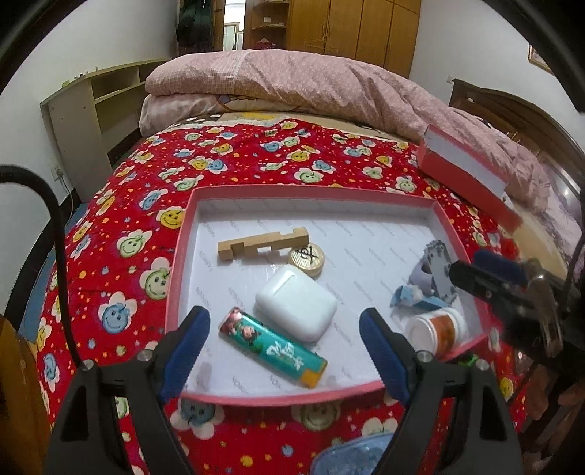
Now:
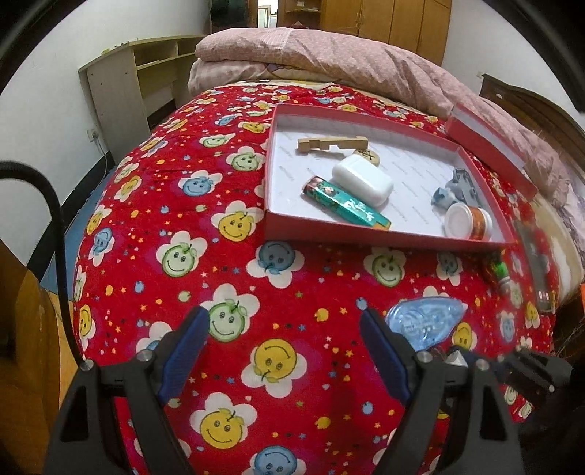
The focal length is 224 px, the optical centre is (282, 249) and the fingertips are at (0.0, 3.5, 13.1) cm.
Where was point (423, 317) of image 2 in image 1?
[358, 457]
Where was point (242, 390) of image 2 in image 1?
out of view
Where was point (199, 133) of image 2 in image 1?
[120, 227]
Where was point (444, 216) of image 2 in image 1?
[405, 323]
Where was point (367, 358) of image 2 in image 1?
out of view
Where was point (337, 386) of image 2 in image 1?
out of view
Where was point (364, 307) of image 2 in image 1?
[290, 452]
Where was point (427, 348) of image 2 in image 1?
out of view
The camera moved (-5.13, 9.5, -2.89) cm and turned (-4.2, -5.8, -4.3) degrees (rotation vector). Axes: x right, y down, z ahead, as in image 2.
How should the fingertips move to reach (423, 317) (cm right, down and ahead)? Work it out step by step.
Match in image 1: (358, 457)
Lens distortion: too large to triangulate
Depth ≈ 13.6 cm
Right of the camera ≈ 10.4 cm
Down from the camera ≈ 5.0 cm
From the fingertips = (right, down, depth) − fingertips = (10.4, 5.0, 13.6) − (0.0, 3.5, 13.1) = (10.4, 1.5, 0.5) cm
Is that point where the fingertips would close? no
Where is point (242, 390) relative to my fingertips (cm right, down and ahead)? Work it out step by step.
Match in image 1: out of view, so can't triangulate
Depth ≈ 11.8 cm
Right of the camera ≈ -2.5 cm
Down from the camera ≈ 8.7 cm
From the fingertips = (right, down, depth) − fingertips = (-2.5, 8.7, 11.8) − (0.0, 3.5, 13.1) = (-2.5, 5.2, -1.3) cm
Is that point where the fingertips would close? no
